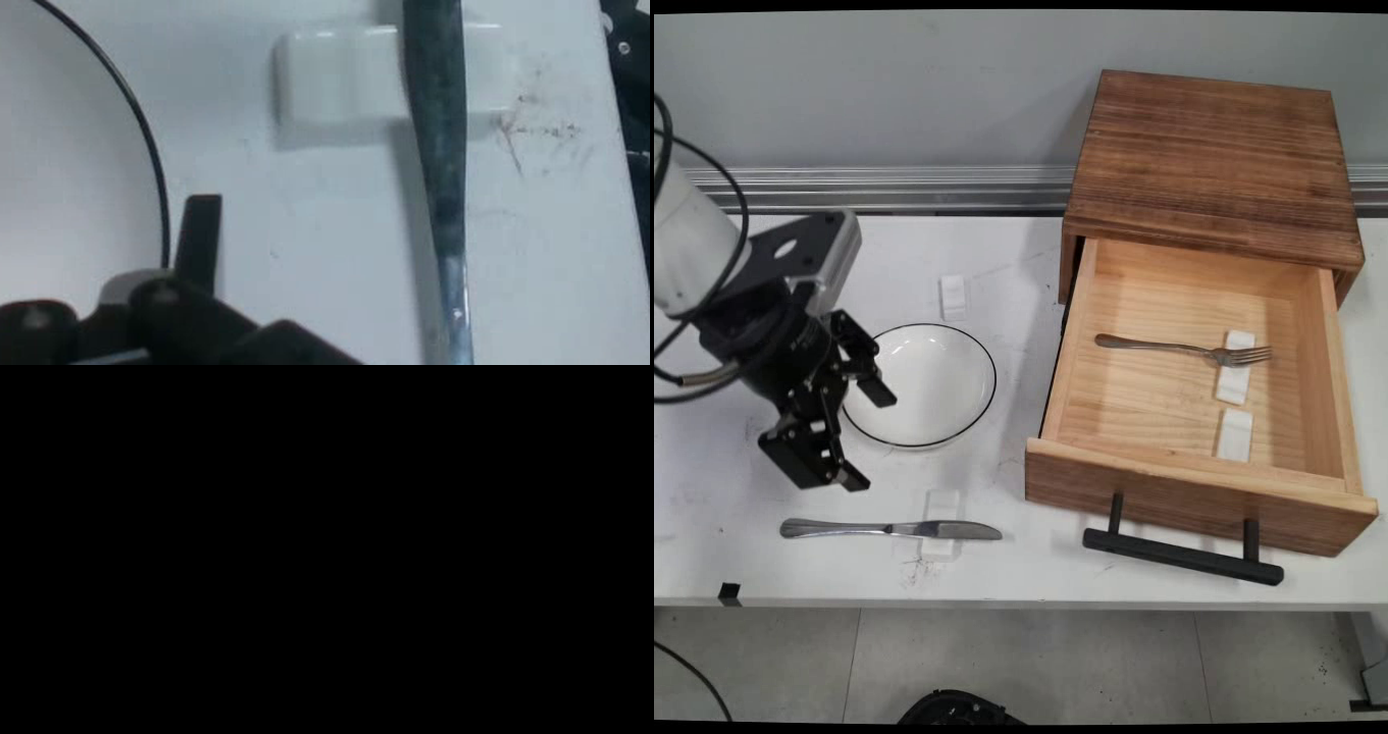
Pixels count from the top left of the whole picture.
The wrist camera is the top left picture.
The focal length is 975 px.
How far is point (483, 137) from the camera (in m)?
0.313
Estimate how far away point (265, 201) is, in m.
0.305
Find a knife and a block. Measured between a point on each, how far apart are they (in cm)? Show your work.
Knife: at (435, 81), depth: about 29.7 cm
Block: at (327, 78), depth: about 29.9 cm
Difference in the image plane: about 3.3 cm
Depth difference = 29.9 - 29.7 = 0.2 cm
Distance = sqrt(difference in the image plane^2 + depth difference^2) = sqrt(3.3^2 + 0.2^2) = 3.3 cm
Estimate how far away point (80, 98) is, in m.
0.304
